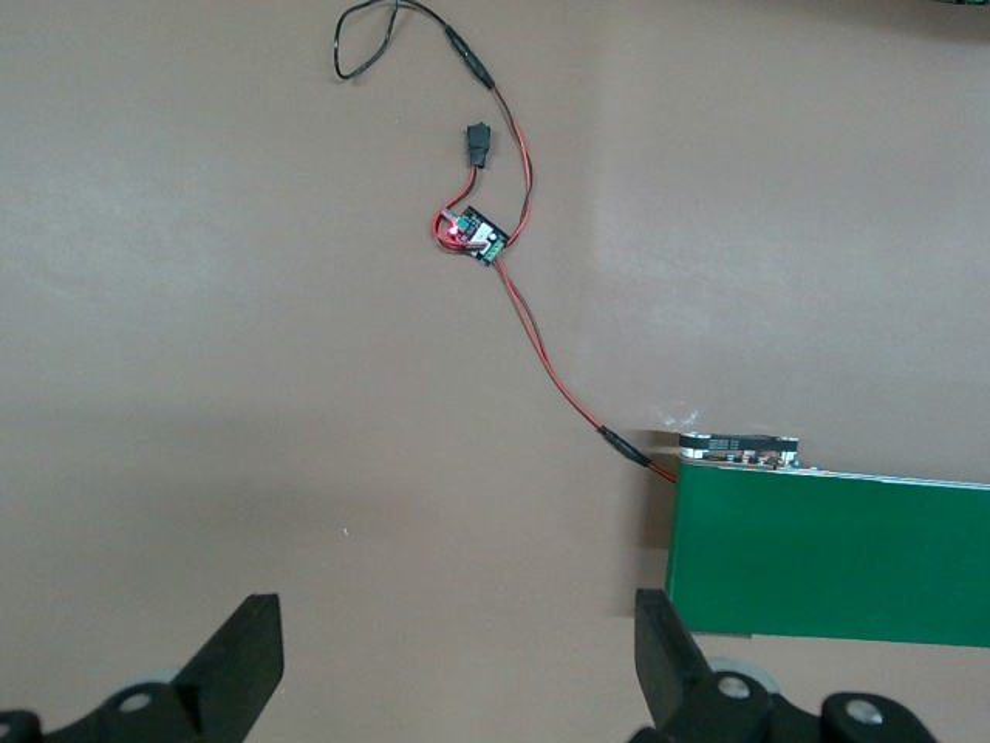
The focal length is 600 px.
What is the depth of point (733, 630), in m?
0.53
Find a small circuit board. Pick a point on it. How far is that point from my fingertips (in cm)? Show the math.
Where the fingertips would meet: at (462, 605), depth ≈ 16.4 cm
Small circuit board: at (486, 240), depth ≈ 55.5 cm
Forward = object depth - fingertip depth = 55.5 - 16.4 = 39.1 cm
Right of the fingertips ≈ -0.2 cm
Down from the fingertips ≈ -19.0 cm
Distance = √(forward² + right² + down²) = √(39.1² + (-0.2)² + (-19.0)²) = 43.5 cm
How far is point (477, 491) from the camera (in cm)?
58.3
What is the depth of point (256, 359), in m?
0.56
